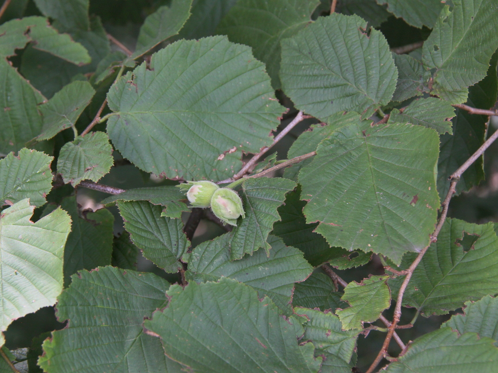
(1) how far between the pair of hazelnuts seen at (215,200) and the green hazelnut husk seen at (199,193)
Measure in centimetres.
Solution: Roughly 1.2 cm.
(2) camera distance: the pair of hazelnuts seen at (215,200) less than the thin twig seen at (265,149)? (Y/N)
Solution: Y.
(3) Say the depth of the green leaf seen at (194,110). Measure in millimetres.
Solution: 327 mm.
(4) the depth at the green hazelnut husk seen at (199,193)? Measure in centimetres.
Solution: It's roughly 28.6 cm from the lens.
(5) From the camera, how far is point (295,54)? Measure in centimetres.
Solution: It's 33.7 cm away.
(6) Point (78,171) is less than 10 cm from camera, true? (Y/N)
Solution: N.
